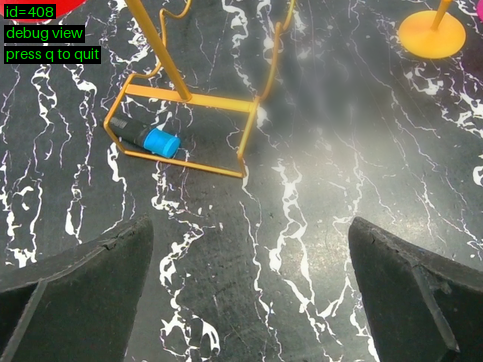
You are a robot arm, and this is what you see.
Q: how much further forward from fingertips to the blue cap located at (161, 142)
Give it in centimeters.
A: 18.1 cm.
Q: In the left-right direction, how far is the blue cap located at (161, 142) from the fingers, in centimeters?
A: Left: 10.0 cm.
